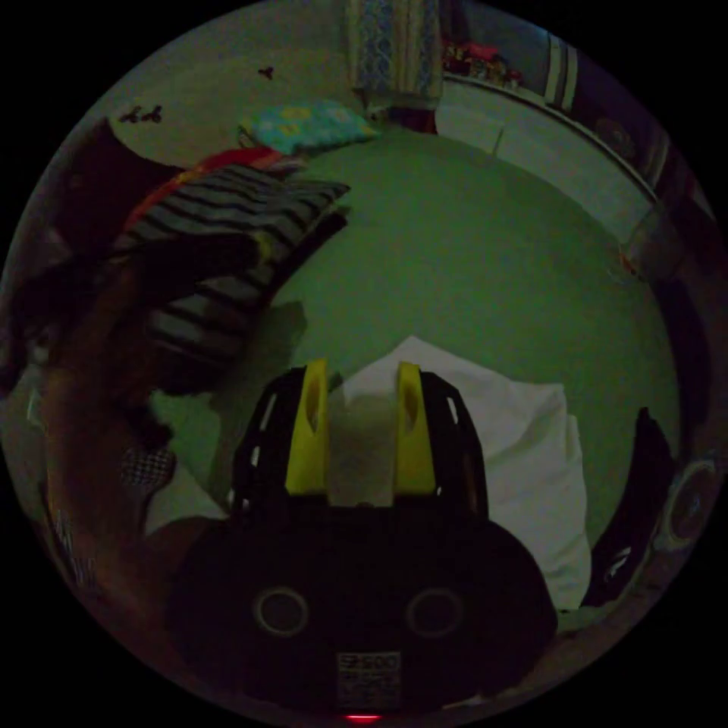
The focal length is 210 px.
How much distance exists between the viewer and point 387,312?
0.284 metres

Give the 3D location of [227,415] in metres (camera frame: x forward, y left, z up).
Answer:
(0.249, 0.189, -0.061)

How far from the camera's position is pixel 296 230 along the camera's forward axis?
0.875 feet

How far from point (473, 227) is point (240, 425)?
0.544 m

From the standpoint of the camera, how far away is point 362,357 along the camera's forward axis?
26.4cm

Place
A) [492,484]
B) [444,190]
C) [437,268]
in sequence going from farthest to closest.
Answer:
[444,190], [437,268], [492,484]

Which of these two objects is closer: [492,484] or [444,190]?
[492,484]

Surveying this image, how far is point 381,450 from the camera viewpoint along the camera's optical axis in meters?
0.225

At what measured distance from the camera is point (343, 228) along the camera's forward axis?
34.6cm

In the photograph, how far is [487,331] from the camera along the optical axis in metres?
0.274

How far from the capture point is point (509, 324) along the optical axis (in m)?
0.278

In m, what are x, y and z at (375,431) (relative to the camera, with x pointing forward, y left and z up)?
(0.232, -0.010, -0.069)

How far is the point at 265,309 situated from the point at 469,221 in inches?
17.67

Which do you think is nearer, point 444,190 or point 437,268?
point 437,268

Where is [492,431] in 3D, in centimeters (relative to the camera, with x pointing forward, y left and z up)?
(22.6, -15.2, -7.5)

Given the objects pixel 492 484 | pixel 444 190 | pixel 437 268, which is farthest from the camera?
pixel 444 190

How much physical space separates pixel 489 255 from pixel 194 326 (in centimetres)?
48.2

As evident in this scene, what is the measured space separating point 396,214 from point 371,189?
146mm

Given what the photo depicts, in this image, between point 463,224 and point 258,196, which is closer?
point 258,196

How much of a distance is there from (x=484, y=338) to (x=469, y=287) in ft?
0.297

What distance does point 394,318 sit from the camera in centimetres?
28.1

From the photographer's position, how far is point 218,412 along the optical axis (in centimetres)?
25.1

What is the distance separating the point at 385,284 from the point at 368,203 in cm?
25.6
